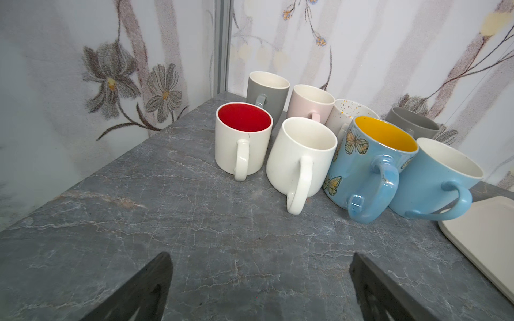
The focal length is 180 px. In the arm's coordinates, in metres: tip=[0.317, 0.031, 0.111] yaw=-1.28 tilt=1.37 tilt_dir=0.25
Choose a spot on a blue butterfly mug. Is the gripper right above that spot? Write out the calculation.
Blue butterfly mug: at (358, 166)
Where the gripper would land: (237, 314)
Offset right in the picture ≈ 0.133 m
Offset up in the picture ≈ 0.131 m
Picture right, in the arm's axes = (cos(yaw), sin(yaw)) = (cos(-1.28), sin(-1.28)) = (0.287, -0.958)
Picture up, in the arm's axes = (-sin(yaw), cos(yaw)) = (0.958, 0.287)
Move = offset right × picture right + offset up × picture up = 0.133 × (0.287, -0.958) + 0.131 × (0.958, 0.287) = (0.164, -0.090) m
Target = tip + move = (0.317, 0.031) + (0.164, -0.090) = (0.481, -0.059) m
Distance to move = √(0.164² + (-0.090)²) = 0.187 m
Lined up (within 0.02 m)? 0.187 ≥ 0.02, so no
